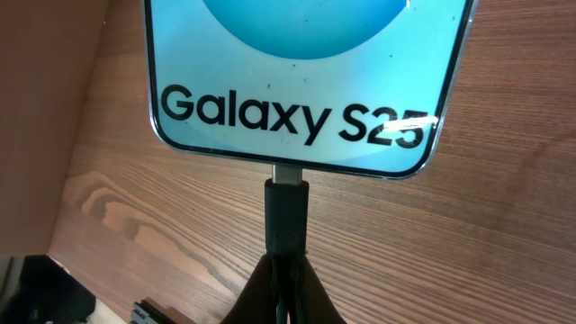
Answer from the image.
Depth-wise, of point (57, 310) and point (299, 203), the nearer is point (299, 203).
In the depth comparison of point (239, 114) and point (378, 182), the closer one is point (239, 114).
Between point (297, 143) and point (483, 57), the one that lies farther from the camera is point (483, 57).
